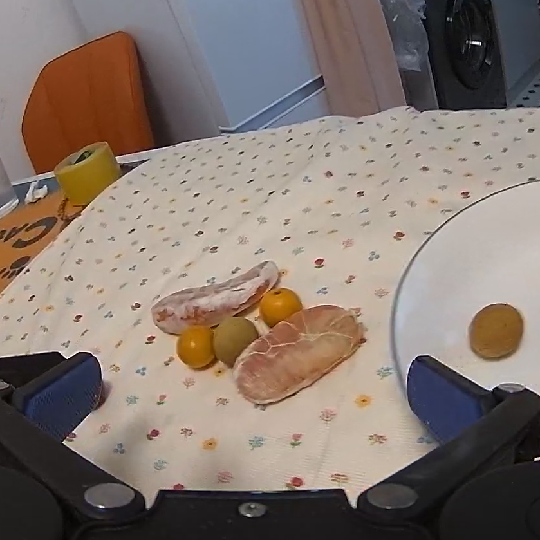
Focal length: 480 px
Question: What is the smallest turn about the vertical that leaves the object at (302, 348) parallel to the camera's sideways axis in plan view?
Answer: 31°

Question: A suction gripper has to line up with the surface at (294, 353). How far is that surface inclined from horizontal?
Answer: 28°

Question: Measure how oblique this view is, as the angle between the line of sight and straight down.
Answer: 54°

